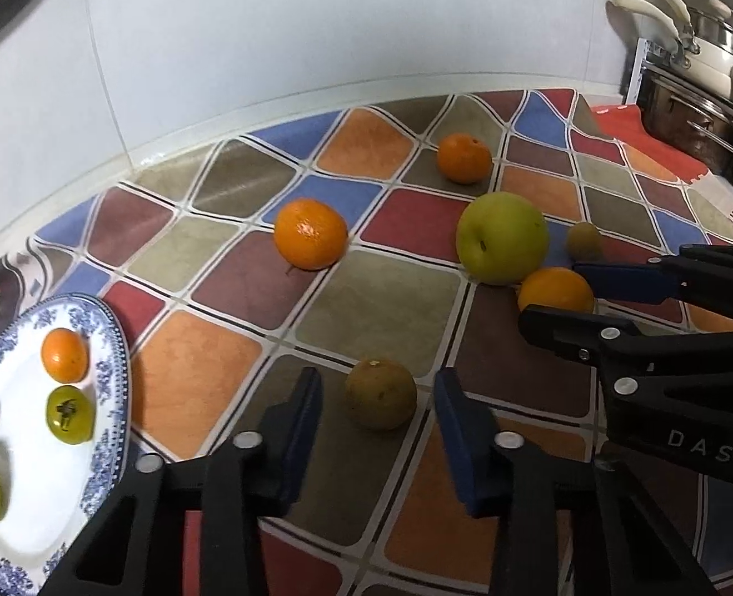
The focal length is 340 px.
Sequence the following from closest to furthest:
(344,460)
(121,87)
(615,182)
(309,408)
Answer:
(309,408) < (344,460) < (121,87) < (615,182)

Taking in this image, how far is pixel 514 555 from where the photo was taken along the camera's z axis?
4.3 cm

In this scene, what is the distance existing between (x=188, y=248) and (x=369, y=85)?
0.219m

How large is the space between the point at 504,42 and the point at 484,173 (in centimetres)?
21.6

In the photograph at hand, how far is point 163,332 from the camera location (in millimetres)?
169

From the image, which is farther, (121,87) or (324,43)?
(324,43)

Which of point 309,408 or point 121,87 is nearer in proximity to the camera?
point 309,408

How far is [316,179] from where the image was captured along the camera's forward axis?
0.871 feet

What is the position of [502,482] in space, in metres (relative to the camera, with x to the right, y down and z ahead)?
(0.030, 0.042, 0.065)

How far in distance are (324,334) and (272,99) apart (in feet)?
0.724

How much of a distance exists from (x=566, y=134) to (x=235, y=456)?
44.6cm

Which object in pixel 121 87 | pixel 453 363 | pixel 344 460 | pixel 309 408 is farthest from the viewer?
pixel 121 87

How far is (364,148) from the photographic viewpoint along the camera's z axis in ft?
0.915

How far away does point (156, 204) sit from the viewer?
23.8 centimetres

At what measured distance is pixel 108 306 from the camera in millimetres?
185

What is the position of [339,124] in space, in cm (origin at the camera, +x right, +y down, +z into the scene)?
(-2.4, -14.5, 26.1)

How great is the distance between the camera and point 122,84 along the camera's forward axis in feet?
0.595

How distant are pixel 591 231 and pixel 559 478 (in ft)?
0.547

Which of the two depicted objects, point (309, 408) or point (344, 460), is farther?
point (344, 460)

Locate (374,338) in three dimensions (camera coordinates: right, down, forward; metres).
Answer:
(0.004, 0.019, 0.161)

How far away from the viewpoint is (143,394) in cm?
14.2

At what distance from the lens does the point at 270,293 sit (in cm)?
18.4

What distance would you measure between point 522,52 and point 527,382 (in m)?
0.393
